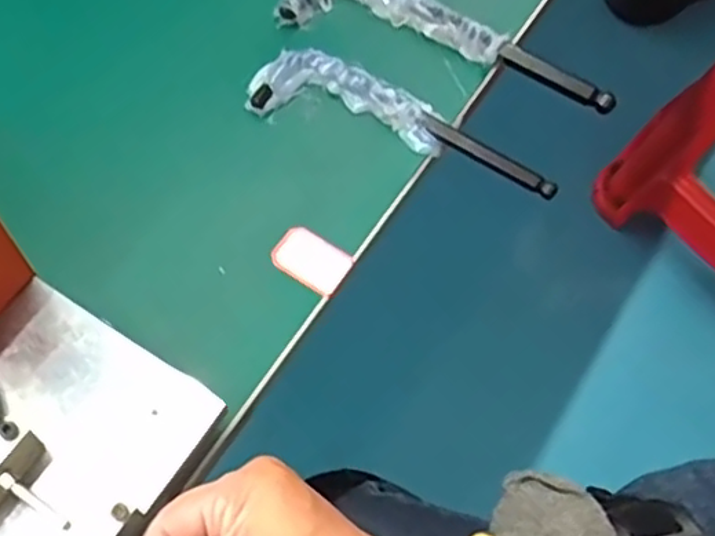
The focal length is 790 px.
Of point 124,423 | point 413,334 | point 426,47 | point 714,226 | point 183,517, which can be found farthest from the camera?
point 413,334

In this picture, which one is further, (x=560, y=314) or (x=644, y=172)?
(x=560, y=314)

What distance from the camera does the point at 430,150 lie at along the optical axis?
0.409 m

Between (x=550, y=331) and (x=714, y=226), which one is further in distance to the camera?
(x=550, y=331)

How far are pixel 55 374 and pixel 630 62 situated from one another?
1274mm

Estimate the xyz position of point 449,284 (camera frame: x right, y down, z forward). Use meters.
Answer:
(0.166, 0.033, 1.459)

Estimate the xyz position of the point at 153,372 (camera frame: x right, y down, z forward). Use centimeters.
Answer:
(-8.5, 4.4, 32.1)

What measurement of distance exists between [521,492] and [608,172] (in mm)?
1039

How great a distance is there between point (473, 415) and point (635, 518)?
123.4cm

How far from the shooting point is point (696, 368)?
134.9 centimetres

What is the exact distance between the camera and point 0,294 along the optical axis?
32.1 centimetres

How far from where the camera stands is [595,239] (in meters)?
1.326

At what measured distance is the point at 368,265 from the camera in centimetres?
145.8

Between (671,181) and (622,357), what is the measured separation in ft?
1.209

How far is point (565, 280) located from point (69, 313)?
1.147 m

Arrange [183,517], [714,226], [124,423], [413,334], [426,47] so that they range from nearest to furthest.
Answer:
[183,517]
[124,423]
[426,47]
[714,226]
[413,334]

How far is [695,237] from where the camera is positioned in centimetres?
116.9

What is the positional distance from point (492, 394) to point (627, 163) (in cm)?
50.2

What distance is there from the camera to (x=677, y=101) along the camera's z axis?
1.132 meters

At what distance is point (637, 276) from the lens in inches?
51.41

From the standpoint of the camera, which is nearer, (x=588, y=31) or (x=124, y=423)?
(x=124, y=423)

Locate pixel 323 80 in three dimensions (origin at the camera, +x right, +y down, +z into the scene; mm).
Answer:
(-19, -97, 419)

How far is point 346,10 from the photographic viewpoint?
45.1 cm
